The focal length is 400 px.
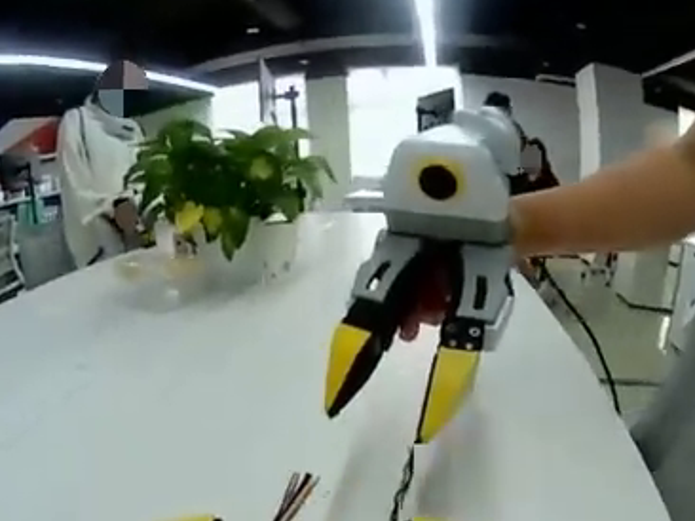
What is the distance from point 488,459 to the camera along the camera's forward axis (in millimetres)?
260

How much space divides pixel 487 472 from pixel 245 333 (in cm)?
35.4

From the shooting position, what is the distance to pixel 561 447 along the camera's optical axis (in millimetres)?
265

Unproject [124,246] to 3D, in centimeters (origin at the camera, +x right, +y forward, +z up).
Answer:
(-80.3, 130.5, 8.0)

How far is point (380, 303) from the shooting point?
221 millimetres

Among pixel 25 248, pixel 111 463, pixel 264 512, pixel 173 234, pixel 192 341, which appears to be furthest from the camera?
pixel 25 248

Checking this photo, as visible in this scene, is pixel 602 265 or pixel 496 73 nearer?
pixel 602 265

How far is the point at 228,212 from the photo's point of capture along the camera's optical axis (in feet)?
2.089

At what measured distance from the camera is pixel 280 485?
23.8 cm

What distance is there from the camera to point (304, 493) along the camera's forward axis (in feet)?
0.756

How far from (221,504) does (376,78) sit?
5.685 meters

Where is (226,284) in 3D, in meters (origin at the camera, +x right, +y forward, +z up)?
(-0.219, 0.709, -0.040)

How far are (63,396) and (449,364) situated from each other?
401 mm

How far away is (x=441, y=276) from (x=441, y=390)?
0.095 metres

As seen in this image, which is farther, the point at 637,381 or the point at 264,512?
the point at 637,381

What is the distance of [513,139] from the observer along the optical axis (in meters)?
0.225

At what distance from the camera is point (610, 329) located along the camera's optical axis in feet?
8.105

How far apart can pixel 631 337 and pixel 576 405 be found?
9.074ft

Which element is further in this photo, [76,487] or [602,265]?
[602,265]

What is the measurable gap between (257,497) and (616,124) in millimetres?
5168

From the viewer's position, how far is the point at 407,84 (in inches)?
201.48

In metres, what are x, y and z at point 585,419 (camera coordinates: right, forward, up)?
(0.222, 0.300, -0.132)

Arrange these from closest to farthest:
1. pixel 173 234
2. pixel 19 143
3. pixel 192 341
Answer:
pixel 192 341
pixel 173 234
pixel 19 143
